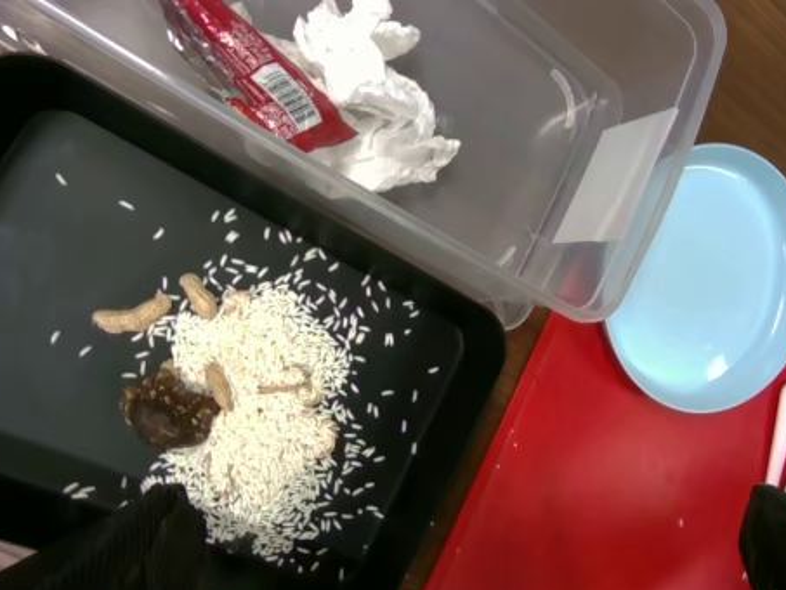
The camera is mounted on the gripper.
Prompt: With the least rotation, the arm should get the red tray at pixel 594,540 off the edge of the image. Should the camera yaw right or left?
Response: left

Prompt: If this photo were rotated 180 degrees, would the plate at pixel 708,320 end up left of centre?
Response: yes

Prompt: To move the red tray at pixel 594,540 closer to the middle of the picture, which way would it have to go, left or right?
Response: left

